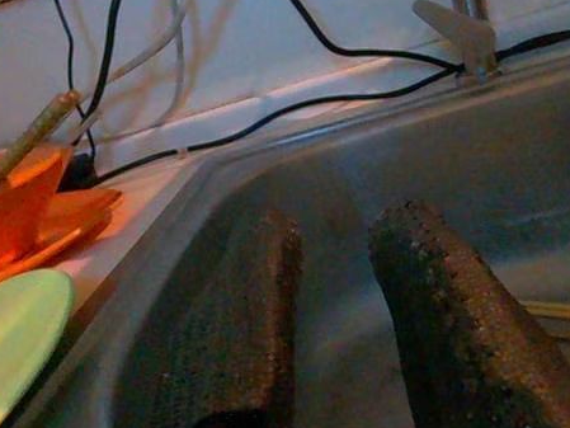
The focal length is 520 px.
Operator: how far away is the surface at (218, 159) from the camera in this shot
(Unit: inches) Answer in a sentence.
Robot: The surface at (218, 159) sits 18.2 in from the camera.
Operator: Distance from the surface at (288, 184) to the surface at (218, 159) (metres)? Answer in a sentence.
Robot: The estimated distance from the surface at (288, 184) to the surface at (218, 159) is 0.081 m.
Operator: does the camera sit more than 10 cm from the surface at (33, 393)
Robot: Yes
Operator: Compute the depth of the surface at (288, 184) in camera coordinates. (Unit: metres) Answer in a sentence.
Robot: The depth of the surface at (288, 184) is 0.420 m.
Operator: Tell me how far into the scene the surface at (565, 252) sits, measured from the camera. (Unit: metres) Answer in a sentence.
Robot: In camera coordinates, the surface at (565, 252) has a depth of 0.422 m.
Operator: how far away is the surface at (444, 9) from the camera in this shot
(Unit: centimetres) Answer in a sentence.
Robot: The surface at (444, 9) sits 39.2 cm from the camera.
